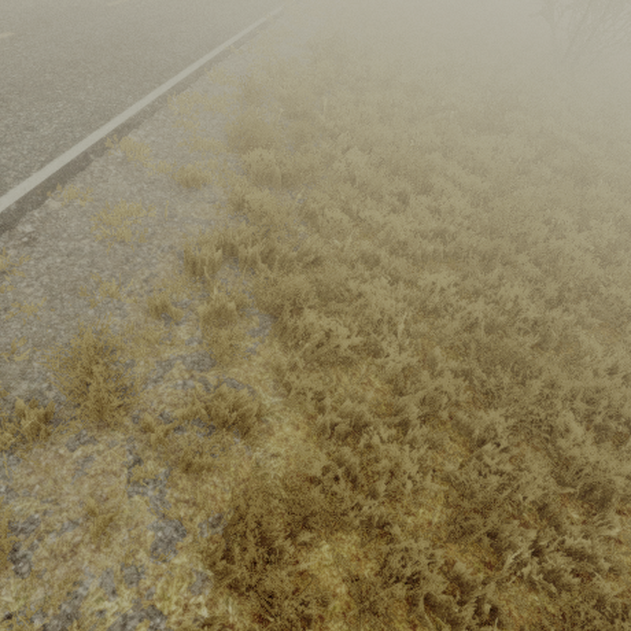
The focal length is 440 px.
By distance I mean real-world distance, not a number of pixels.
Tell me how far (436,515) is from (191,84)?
31.7ft

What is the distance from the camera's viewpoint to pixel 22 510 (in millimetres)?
3108

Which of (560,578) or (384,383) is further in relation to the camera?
(384,383)

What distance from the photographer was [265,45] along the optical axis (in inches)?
506

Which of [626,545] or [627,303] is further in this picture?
[627,303]

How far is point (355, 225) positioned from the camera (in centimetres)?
722

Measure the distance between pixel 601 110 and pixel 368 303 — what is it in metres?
14.7

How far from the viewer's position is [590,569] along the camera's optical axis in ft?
12.4

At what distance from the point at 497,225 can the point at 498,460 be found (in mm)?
4780

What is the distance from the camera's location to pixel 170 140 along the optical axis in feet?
24.7

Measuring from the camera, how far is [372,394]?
14.6ft

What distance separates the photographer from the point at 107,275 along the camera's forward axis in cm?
492

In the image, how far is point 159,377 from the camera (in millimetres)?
4148

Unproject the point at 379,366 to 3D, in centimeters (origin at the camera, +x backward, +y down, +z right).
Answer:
(-516, 59, 72)

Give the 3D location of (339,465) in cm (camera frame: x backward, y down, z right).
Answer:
(-413, 138, 20)

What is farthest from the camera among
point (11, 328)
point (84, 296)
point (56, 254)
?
point (56, 254)

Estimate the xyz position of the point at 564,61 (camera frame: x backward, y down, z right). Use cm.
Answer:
(-1868, -1066, 1032)

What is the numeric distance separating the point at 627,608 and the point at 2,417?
17.0 ft

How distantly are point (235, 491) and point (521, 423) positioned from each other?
116 inches

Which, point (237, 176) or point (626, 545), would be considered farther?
point (237, 176)

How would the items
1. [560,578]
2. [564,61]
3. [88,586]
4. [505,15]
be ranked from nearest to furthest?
[88,586] < [560,578] < [564,61] < [505,15]

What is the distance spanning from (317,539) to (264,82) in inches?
406

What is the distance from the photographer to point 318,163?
23.9 ft
